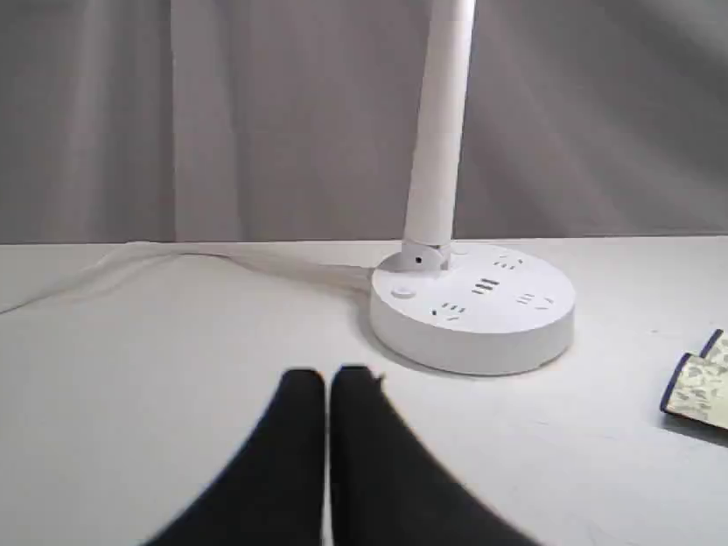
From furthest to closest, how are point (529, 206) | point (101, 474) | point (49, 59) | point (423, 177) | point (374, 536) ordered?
point (529, 206) > point (49, 59) > point (423, 177) > point (101, 474) > point (374, 536)

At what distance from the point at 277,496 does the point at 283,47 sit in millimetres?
1303

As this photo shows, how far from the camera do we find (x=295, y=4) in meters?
1.291

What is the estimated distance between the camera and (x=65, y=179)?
1.377 meters

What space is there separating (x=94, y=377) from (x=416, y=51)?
981 millimetres

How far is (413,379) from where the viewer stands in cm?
51.3

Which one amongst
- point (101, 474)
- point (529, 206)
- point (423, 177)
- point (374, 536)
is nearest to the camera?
point (374, 536)

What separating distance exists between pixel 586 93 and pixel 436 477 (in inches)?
58.94

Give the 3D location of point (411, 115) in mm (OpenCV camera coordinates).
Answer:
(83, -275, 1374)

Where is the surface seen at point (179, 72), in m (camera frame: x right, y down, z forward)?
(-0.313, -0.342, 1.312)

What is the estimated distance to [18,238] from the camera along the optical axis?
142.3 centimetres

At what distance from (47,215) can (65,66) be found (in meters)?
0.276

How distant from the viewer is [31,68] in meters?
1.303

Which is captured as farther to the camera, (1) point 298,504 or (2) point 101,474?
(2) point 101,474

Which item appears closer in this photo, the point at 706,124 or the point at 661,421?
the point at 661,421

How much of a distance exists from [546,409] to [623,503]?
8.1 centimetres

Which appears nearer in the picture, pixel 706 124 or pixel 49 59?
pixel 49 59

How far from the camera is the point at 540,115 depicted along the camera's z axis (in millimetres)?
1475

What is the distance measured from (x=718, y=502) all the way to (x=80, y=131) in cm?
119.7

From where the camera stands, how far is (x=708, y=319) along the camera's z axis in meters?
0.592

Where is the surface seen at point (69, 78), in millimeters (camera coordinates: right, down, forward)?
(-503, -332, 1310)

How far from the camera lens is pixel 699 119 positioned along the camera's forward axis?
1517mm

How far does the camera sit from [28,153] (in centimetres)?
135.9
